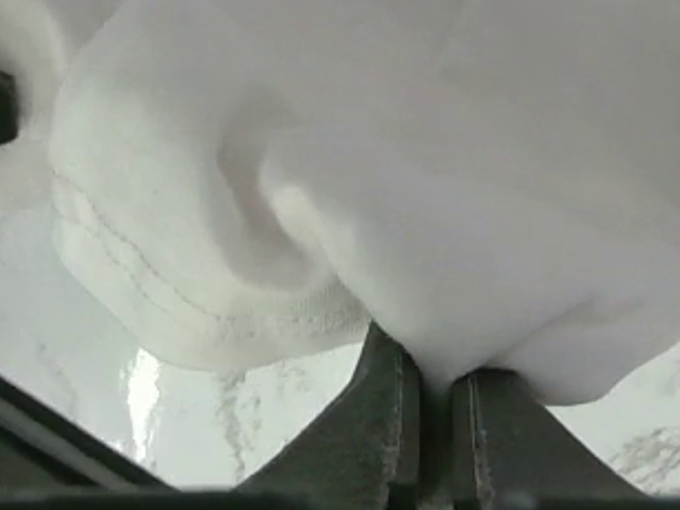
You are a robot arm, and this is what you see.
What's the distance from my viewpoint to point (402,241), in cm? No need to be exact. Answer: 12 cm
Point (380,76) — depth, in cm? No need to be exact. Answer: 28 cm
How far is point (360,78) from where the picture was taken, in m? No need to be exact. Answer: 0.28 m
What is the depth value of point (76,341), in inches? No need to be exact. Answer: 16 in
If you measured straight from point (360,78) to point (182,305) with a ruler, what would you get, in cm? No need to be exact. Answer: 15 cm
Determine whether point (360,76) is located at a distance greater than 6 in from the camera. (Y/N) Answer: Y
